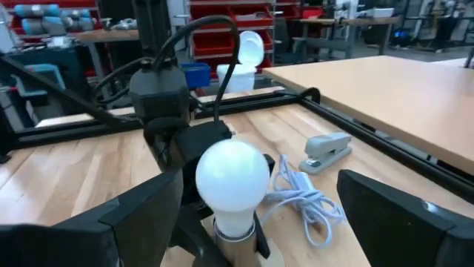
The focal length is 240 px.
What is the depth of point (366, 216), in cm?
8.4
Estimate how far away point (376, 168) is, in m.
0.395
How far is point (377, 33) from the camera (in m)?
3.304
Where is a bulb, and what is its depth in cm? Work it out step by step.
Location: (232, 171)
Edge pixels: (215, 217), (246, 143)
Apparent size = sqrt((246 - 215)**2 + (217 - 143)**2) = 80 px
Physical size ~ 6.3 cm
Distance = focal length * physical size / apparent size = 240 * 6.3 / 80 = 18.9 cm
